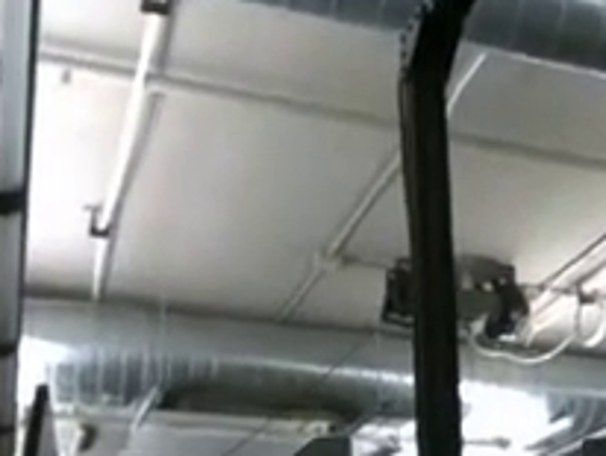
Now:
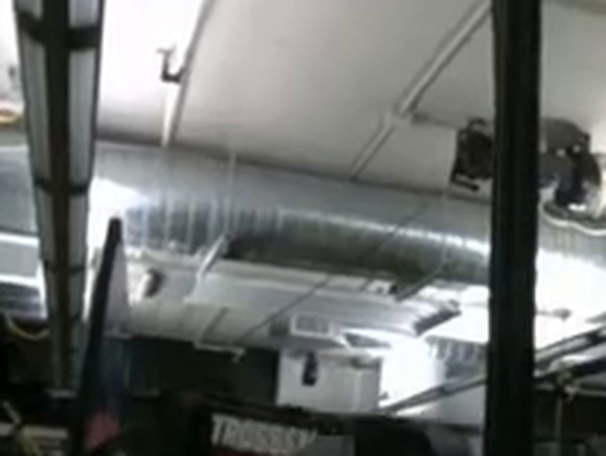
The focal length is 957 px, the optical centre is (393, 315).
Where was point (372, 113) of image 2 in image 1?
[300, 257]
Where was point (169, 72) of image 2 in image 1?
[97, 227]
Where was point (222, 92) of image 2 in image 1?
[150, 245]
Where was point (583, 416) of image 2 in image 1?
out of view
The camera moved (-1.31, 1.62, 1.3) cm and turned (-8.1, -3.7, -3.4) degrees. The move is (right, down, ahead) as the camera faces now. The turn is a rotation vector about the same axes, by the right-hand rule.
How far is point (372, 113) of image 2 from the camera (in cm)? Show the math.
Match in image 1: (300, 257)
Lens distortion: small
Corrected for the turn = (300, 257) rotated by (8.1, 3.7, 3.4) degrees = (369, 116)
Disparity in x = 369 − 372 = -3 px, too small to triangulate
Depth ≈ 397.5 cm
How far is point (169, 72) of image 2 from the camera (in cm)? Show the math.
Match in image 1: (97, 227)
Lens distortion: small
Corrected for the turn = (97, 227) rotated by (8.1, 3.7, 3.4) degrees = (167, 75)
Disparity in y = 75 − 72 = 3 px, too small to triangulate
Depth ≈ 375.0 cm
